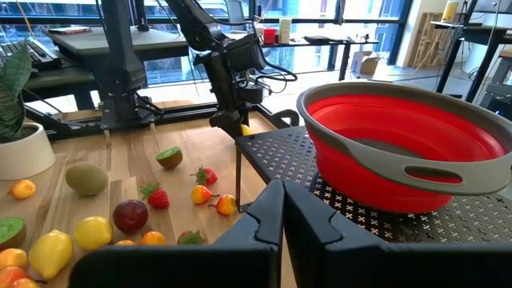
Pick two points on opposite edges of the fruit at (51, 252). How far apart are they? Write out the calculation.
Real size ≈ 4.6 cm
Edge pixels: (38, 239), (64, 265)
Size in pixels = √((64 − 38)² + (265 − 239)²) = 37 px
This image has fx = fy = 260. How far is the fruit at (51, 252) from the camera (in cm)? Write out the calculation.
Depth = focal length × real size / size in pixels = 260 × 4.6 / 37 = 32.3 cm
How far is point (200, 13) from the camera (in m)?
0.53
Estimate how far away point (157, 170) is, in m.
0.52
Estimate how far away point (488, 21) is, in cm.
264.0
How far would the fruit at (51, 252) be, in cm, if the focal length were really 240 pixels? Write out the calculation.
Depth = focal length × real size / size in pixels = 240 × 4.6 / 37 = 29.8 cm
